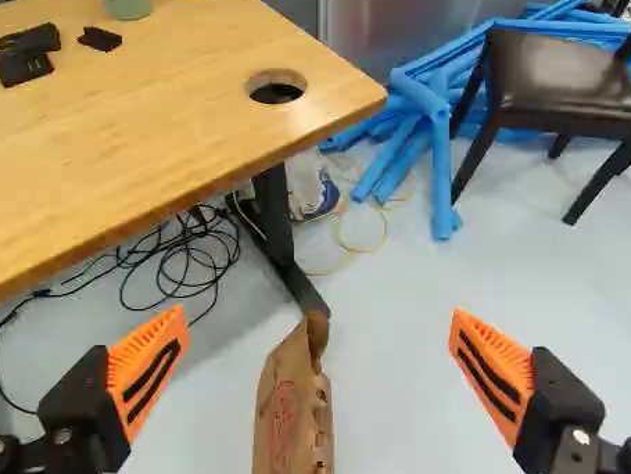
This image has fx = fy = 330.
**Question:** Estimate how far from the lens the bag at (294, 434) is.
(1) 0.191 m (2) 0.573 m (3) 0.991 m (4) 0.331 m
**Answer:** (2) 0.573 m

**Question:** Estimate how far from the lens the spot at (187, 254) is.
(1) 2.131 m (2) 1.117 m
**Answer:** (2) 1.117 m

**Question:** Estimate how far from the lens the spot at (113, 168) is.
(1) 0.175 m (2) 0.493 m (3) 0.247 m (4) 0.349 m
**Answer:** (4) 0.349 m

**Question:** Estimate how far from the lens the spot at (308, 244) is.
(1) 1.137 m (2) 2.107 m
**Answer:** (1) 1.137 m

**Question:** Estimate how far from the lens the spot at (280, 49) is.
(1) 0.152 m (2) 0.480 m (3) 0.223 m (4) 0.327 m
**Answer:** (2) 0.480 m

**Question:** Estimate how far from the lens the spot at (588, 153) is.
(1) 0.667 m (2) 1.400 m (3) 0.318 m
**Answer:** (2) 1.400 m

